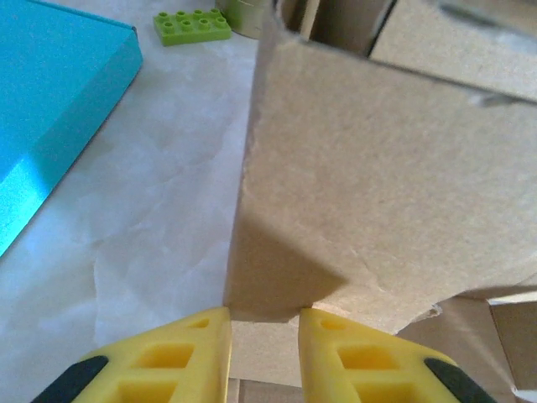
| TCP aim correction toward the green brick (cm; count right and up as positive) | [-7.8, 8.4] |
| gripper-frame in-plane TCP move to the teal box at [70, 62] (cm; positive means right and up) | [-12.7, 6.2] |
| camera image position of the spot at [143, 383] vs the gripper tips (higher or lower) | lower |
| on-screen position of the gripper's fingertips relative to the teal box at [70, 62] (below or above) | below |
